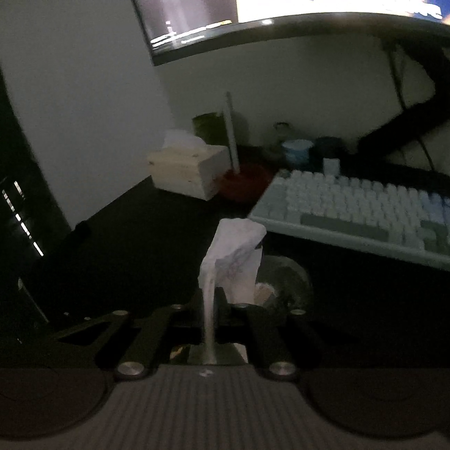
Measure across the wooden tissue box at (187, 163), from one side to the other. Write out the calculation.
True size ~ 11.2 cm
Edges: (176, 193), (198, 137)
Size in the image = sqrt((198 - 176)**2 + (193 - 137)**2) = 60 px
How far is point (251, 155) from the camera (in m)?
0.588
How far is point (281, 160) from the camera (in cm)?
49.0
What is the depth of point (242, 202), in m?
0.424
